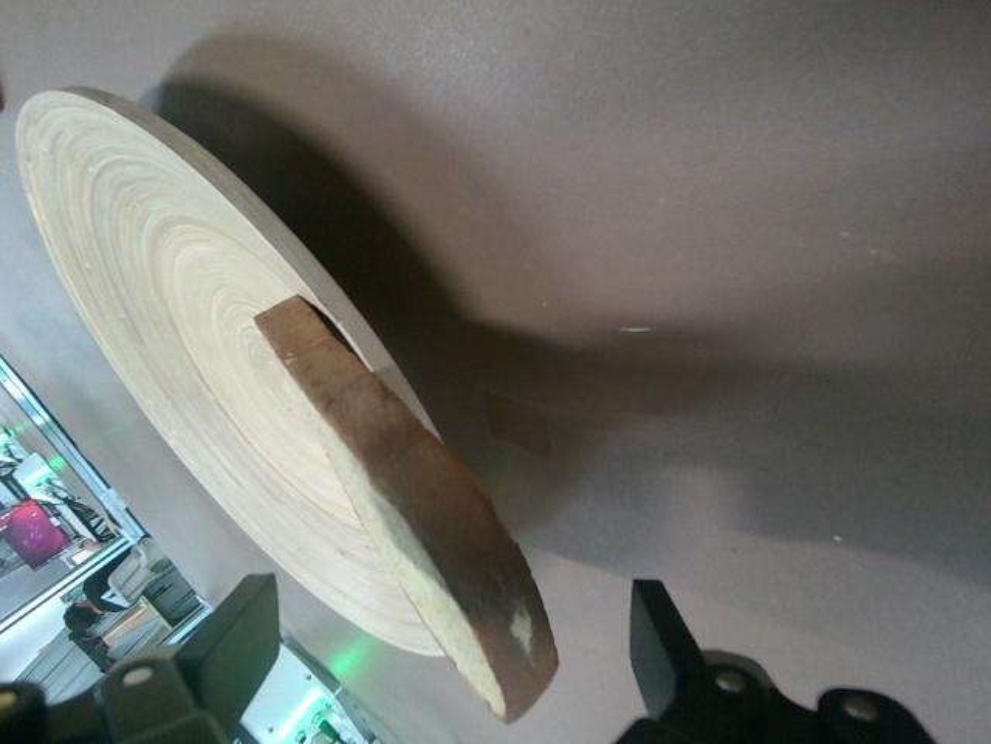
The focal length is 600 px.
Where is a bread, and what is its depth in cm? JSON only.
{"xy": [425, 510], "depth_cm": 14.6}
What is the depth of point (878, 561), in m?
0.151
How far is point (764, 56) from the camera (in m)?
0.108
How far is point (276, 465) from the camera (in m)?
0.355
